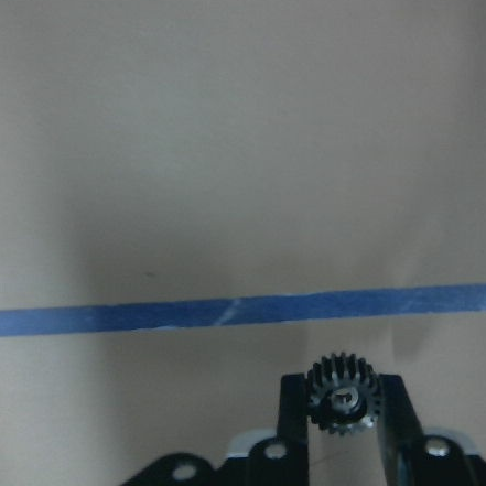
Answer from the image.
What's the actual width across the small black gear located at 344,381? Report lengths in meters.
Best guess: 0.020 m.

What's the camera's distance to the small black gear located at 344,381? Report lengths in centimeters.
About 14.6 cm from the camera.

